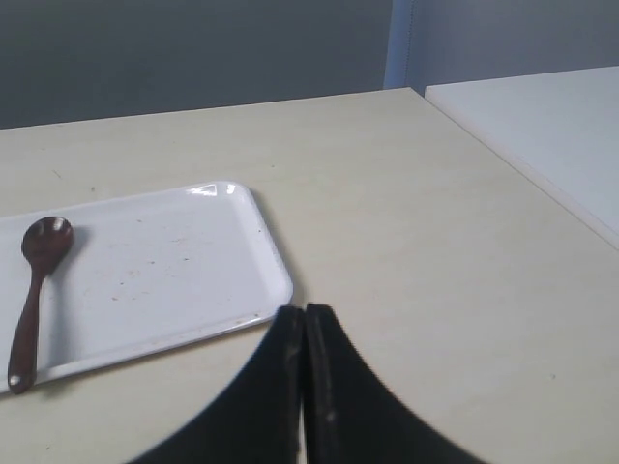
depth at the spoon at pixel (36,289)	355 mm
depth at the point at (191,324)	342 mm
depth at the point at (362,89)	976 mm
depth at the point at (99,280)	380 mm
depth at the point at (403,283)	380 mm
